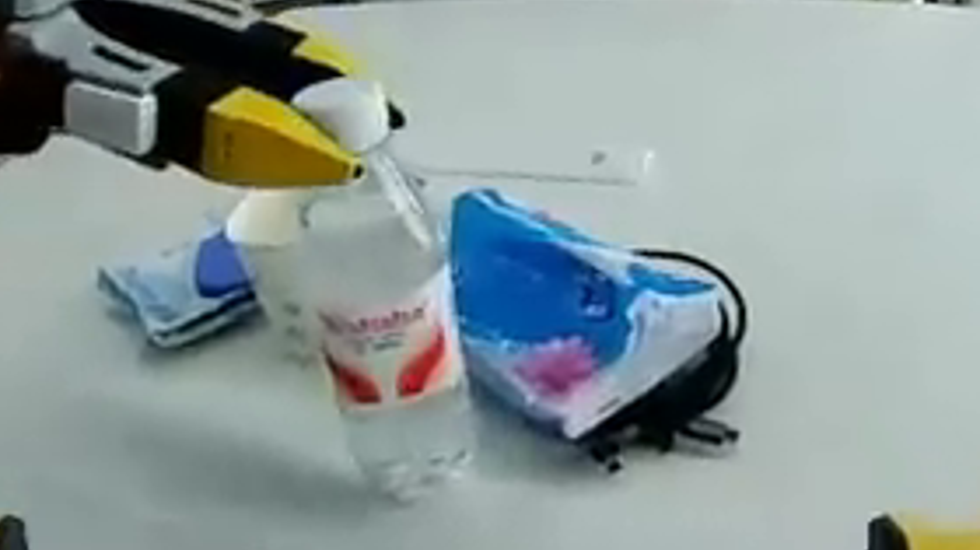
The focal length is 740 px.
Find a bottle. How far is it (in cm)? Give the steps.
Position in the image: (372, 246)
Opposite edges: (312, 306), (451, 268)
Apparent size = sqrt((451 - 312)**2 + (306 - 268)**2) = 144 px
Physical size ~ 5.2 cm
Depth = focal length * physical size / apparent size = 740 * 5.2 / 144 = 26.7 cm
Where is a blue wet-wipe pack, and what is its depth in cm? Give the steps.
Position in the image: (572, 327)
Opposite edges: (525, 417), (599, 243)
Apparent size = sqrt((599 - 525)**2 + (417 - 243)**2) = 189 px
Physical size ~ 8.4 cm
Depth = focal length * physical size / apparent size = 740 * 8.4 / 189 = 32.9 cm
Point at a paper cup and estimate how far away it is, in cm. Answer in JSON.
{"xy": [264, 229], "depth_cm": 41.3}
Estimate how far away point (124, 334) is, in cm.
46.8
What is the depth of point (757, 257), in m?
0.435
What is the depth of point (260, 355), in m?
0.430
